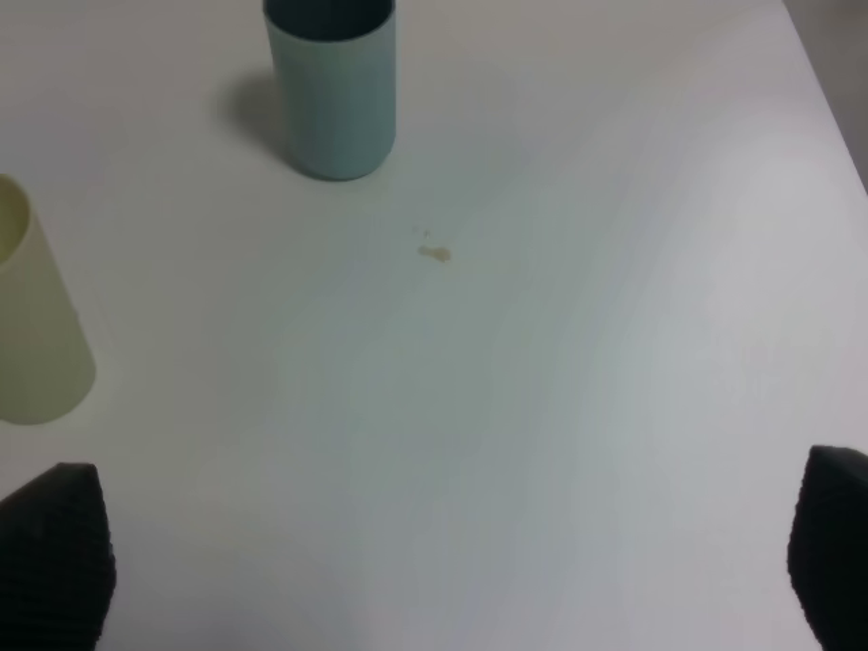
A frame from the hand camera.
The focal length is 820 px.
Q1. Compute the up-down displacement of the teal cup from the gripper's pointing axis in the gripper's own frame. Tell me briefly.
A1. About 24 mm up.

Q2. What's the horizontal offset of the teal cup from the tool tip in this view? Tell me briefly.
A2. About 47 mm left.

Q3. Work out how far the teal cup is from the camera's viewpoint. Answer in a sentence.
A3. It's roughly 429 mm from the lens.

